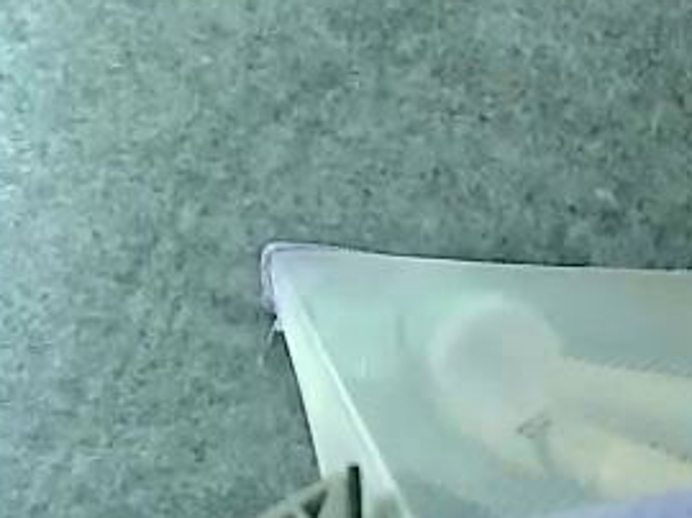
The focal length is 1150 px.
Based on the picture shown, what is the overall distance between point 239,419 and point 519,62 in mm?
121

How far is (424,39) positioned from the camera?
0.310m

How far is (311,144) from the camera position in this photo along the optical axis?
11.81 inches

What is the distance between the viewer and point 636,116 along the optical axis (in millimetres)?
313

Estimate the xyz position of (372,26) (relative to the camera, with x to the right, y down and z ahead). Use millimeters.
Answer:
(7, -61, 309)

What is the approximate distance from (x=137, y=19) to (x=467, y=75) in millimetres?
86

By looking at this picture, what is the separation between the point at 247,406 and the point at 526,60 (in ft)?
0.391

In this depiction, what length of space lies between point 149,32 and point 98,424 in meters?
0.099

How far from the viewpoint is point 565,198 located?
30.5 centimetres

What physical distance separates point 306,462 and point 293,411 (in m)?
0.013

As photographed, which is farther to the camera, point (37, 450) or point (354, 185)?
point (354, 185)

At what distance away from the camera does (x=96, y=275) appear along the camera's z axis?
0.286m

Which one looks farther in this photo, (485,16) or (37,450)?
(485,16)

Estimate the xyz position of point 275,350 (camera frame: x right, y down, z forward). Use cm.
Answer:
(-1.7, 2.3, 28.8)

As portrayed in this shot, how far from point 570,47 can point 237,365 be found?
12.5cm

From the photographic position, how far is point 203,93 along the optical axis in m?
0.300

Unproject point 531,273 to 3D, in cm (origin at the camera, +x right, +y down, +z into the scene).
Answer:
(4.7, 0.4, 29.3)

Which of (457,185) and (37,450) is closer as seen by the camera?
(37,450)

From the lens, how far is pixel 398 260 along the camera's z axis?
29.2 cm

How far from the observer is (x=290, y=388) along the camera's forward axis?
28.6 centimetres

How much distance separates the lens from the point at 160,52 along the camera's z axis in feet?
0.987
